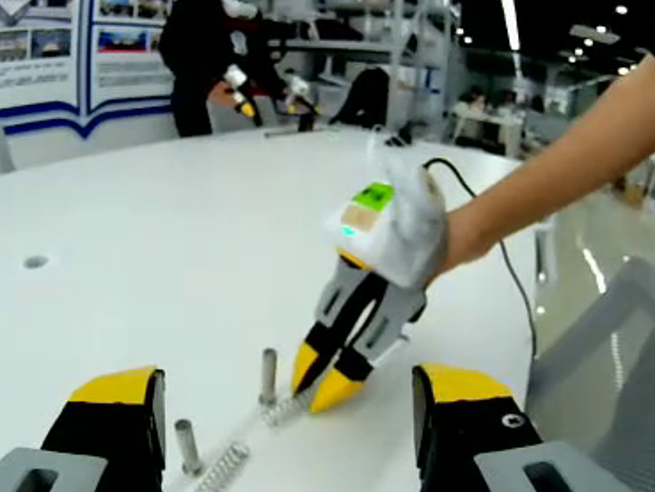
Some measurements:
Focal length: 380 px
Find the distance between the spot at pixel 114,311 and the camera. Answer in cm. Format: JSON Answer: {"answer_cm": 37.0}
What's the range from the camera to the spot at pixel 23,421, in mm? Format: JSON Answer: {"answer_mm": 211}
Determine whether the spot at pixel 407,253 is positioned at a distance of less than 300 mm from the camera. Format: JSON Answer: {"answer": true}
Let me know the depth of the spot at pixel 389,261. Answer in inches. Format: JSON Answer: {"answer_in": 9.3}
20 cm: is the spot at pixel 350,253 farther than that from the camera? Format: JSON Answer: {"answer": true}
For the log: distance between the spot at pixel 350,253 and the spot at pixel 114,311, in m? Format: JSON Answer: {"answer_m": 0.291}
